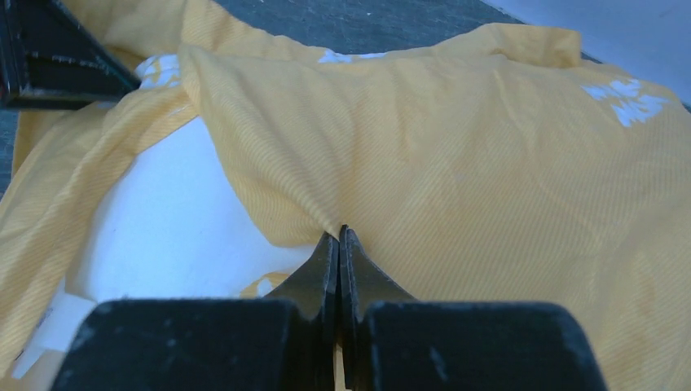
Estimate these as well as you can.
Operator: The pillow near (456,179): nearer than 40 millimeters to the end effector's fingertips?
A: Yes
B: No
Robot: B
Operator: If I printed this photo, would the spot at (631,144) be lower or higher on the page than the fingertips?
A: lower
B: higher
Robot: B
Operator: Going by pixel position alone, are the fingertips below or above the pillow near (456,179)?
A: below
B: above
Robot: A
